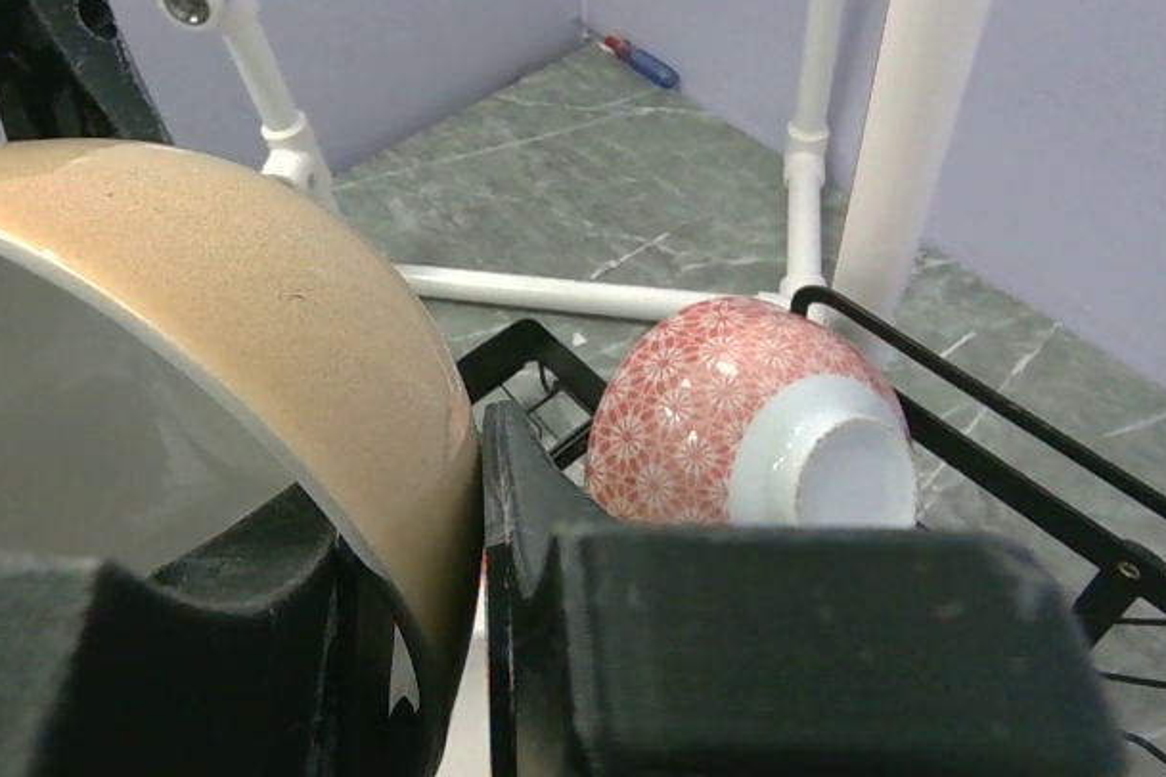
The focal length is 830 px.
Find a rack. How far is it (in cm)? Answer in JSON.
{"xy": [519, 355], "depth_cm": 59.5}
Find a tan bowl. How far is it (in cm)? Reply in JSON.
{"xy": [64, 337], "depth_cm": 14.4}
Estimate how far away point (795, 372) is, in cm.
24.7
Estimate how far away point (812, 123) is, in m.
0.685
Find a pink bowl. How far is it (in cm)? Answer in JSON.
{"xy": [734, 347], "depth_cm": 25.3}
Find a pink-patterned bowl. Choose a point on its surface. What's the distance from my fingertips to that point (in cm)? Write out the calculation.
Where the fingertips would meet: pixel (450, 418), depth ≈ 14.9 cm
Pink-patterned bowl: pixel (745, 427), depth ≈ 23.9 cm
Ahead = object depth − fingertip depth = 23.9 − 14.9 = 9.0 cm
Right of the fingertips ≈ 8.2 cm
Down from the fingertips ≈ 1.4 cm
Distance = √(ahead² + right² + down²) = √(9.0² + 8.2² + 1.4²) = 12.3 cm
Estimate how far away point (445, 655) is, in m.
0.097
